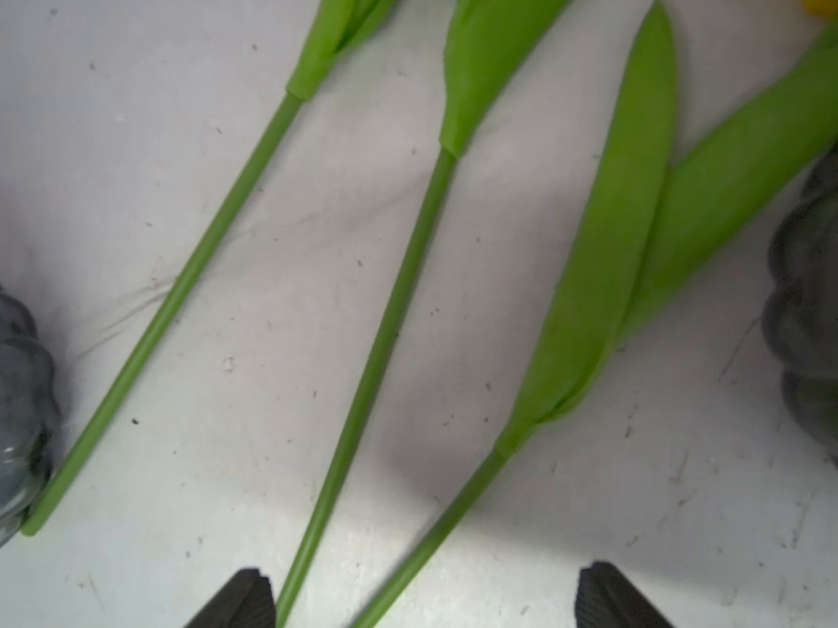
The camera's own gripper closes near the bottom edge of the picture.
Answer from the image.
Question: What's the distance between the gripper's fingertips and the stem at pixel (288, 111) (meters)?
Answer: 0.123

